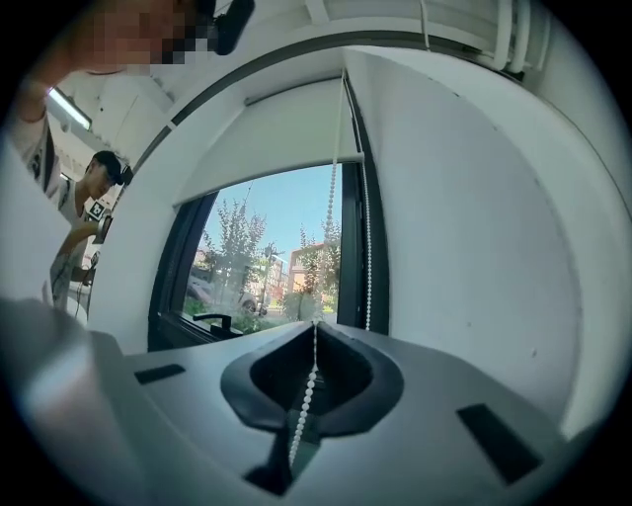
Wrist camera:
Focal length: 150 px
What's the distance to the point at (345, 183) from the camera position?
About 35.7 cm.
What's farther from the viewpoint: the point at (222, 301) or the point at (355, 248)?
My answer is the point at (222, 301).
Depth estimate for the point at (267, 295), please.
It's roughly 37.1 cm from the lens.
